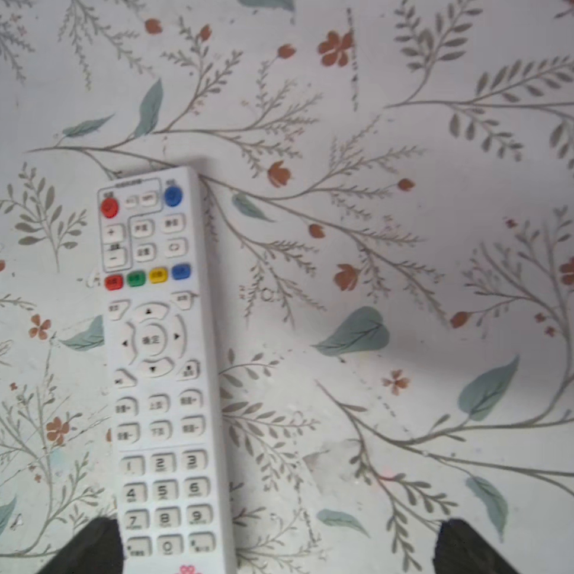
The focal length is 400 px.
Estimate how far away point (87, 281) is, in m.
0.203
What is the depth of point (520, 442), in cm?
17.1
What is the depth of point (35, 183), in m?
0.207
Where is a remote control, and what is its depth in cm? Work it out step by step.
Position in the image: (175, 521)
Opposite edges: (111, 394), (217, 387)
Span in the image = sqrt((217 - 111)^2 + (394 - 387)^2) = 106 px
True span ≈ 4.9 cm
Distance from the camera = focal length * true span / span in the image = 400 * 4.9 / 106 = 18.5 cm
